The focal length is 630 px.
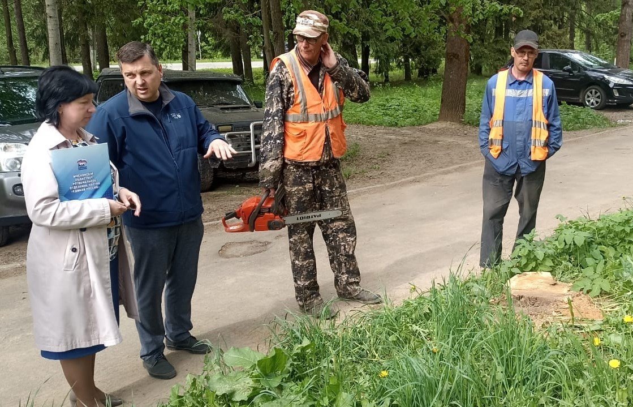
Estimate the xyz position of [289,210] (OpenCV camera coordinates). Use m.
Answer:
(-0.20, 0.05, 4.87)

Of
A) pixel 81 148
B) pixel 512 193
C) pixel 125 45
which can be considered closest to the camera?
pixel 81 148

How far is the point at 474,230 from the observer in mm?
7223

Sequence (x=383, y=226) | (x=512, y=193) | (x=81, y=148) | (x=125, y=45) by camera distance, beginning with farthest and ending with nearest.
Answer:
1. (x=383, y=226)
2. (x=512, y=193)
3. (x=125, y=45)
4. (x=81, y=148)

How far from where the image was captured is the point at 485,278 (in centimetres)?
477

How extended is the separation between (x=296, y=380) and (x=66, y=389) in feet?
5.21

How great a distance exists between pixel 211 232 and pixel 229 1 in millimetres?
9688

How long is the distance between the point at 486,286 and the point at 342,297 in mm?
1171

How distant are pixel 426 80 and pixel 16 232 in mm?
28513

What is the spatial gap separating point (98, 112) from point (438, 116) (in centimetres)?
1396

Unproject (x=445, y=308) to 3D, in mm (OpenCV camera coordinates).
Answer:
(793, 644, 3885)

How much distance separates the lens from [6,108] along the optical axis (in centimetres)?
810

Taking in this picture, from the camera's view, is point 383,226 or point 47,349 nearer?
point 47,349

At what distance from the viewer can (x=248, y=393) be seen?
130 inches

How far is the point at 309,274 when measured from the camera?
195 inches

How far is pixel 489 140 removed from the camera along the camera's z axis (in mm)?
5316

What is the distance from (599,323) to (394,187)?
599 centimetres

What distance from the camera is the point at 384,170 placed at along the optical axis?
1089 cm

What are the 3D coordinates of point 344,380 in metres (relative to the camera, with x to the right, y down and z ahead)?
(0.15, 0.96, 3.43)

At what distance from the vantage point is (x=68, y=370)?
344cm

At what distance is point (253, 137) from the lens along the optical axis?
9625 millimetres

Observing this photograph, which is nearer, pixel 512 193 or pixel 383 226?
pixel 512 193

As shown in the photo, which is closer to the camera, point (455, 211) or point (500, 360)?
point (500, 360)
